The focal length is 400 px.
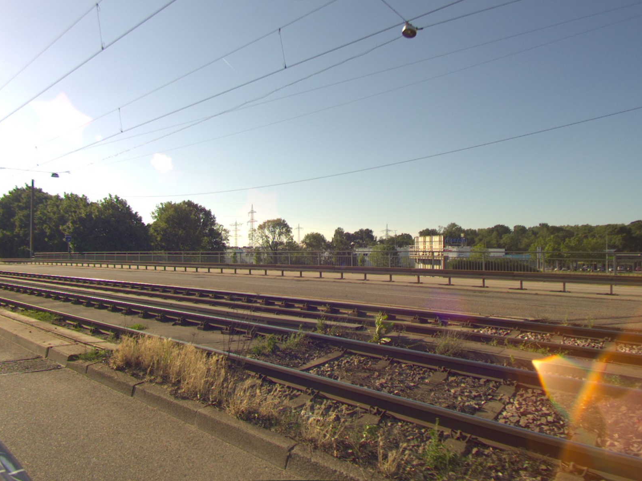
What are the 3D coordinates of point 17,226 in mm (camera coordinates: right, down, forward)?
(-48388, -2217, 61426)

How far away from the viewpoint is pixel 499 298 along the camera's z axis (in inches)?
494

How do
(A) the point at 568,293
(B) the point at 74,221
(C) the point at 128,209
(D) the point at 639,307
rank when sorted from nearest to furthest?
(D) the point at 639,307, (A) the point at 568,293, (B) the point at 74,221, (C) the point at 128,209

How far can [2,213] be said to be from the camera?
221 ft

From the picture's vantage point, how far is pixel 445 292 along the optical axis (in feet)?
47.4

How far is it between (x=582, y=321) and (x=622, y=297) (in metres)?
6.12

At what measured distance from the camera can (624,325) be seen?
7.93m

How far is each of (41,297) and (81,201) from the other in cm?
5165

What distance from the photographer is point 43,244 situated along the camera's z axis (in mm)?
58039

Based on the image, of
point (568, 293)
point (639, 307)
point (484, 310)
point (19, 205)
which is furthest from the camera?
point (19, 205)

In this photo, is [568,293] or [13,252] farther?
[13,252]

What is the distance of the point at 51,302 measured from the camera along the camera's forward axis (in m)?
10.7

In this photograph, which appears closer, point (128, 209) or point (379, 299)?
point (379, 299)

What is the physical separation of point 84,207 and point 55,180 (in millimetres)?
27002

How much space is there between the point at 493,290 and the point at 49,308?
14.1m

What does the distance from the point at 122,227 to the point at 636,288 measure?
55242 millimetres

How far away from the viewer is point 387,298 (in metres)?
12.2

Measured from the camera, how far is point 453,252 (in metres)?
20.0

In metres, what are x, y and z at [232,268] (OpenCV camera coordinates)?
(-5.43, 1.69, 24.30)

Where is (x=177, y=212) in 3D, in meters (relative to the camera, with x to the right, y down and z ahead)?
(-28.55, -5.38, 78.12)

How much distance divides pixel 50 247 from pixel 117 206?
12.2 m

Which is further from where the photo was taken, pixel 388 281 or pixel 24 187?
pixel 24 187

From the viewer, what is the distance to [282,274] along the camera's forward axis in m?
25.2
